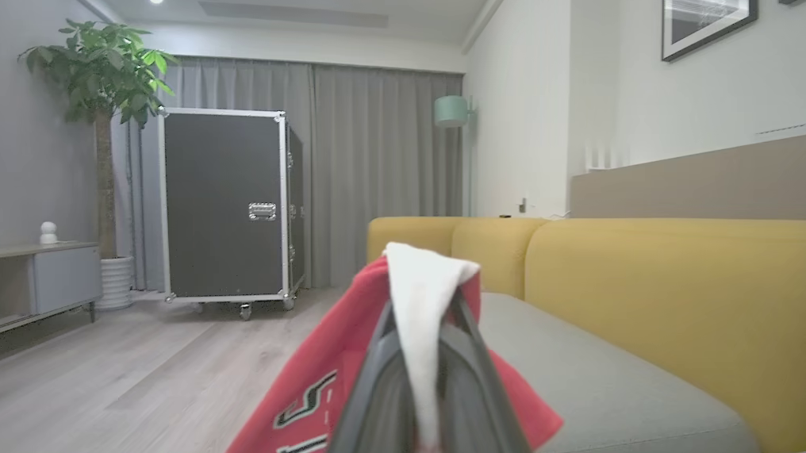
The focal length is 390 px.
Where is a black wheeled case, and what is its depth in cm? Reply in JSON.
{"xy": [229, 206], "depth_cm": 231.0}
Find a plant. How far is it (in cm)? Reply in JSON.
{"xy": [102, 71], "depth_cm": 235.8}
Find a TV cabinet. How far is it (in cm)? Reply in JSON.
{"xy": [3, 278], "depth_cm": 178.1}
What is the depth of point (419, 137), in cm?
358.7
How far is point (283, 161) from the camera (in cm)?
235.5
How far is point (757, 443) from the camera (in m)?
0.669
